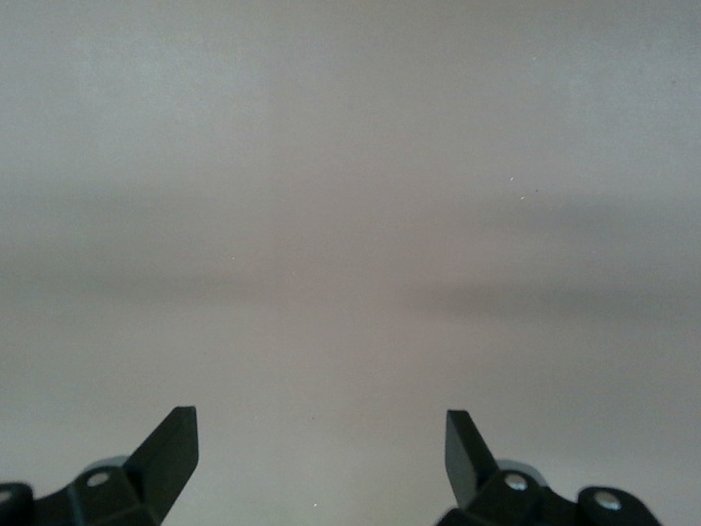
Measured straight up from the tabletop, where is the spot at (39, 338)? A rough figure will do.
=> It's 0 inches up.
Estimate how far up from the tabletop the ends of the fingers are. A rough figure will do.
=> The tips are 12 inches up.
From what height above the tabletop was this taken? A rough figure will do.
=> It's 18 inches up.
